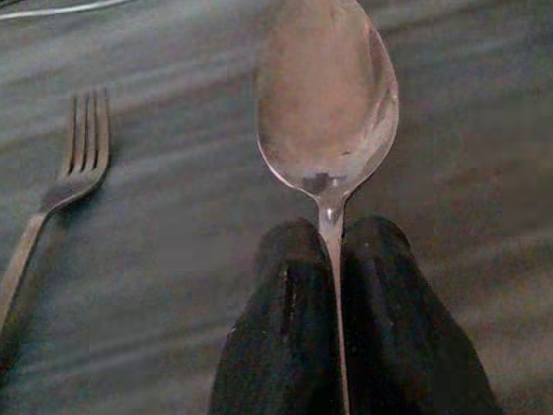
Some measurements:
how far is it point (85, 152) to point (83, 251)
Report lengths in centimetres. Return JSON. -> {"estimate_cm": 5.8}
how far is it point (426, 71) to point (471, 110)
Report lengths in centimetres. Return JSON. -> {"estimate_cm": 3.1}
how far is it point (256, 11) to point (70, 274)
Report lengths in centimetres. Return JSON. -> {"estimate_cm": 18.0}
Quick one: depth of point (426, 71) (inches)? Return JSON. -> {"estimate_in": 6.6}
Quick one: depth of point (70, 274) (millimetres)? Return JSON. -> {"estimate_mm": 144}
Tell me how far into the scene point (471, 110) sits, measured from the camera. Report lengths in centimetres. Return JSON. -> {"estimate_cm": 14.5}
